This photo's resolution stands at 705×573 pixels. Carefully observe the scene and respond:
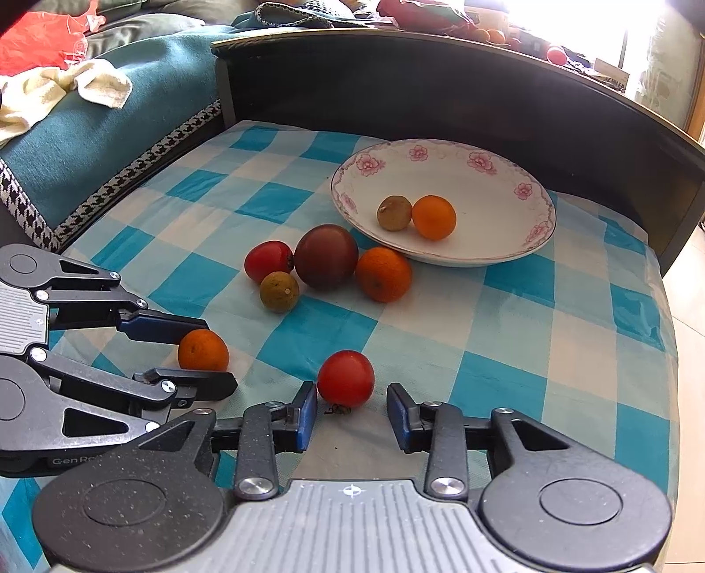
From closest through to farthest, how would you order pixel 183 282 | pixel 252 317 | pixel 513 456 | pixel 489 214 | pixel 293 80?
pixel 513 456
pixel 252 317
pixel 183 282
pixel 489 214
pixel 293 80

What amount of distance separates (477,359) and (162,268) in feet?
0.805

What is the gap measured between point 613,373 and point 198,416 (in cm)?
22.9

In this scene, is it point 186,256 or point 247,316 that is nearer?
point 247,316

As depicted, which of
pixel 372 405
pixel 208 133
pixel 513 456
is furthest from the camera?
pixel 208 133

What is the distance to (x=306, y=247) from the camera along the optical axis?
20.2cm

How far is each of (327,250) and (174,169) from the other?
28.9cm

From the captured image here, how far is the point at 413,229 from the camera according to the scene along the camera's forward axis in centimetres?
23.9

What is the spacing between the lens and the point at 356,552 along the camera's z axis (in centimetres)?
3.9

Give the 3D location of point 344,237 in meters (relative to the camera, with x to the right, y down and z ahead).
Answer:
(-0.005, -0.046, 0.199)

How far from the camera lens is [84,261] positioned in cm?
24.1

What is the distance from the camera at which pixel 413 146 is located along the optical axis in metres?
0.289

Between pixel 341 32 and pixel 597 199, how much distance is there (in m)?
0.321

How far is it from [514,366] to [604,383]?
0.222ft

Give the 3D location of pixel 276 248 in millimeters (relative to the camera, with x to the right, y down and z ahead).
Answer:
(-50, -41, 210)

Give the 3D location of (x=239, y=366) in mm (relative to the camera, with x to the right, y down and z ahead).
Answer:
(-67, 33, 184)

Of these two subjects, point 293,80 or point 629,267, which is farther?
point 293,80

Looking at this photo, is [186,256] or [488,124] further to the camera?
[488,124]

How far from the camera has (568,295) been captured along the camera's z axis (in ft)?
0.667

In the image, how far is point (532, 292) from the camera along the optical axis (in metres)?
0.207

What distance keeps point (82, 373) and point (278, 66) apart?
1.294 ft

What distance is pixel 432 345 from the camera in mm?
188

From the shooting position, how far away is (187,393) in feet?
0.458
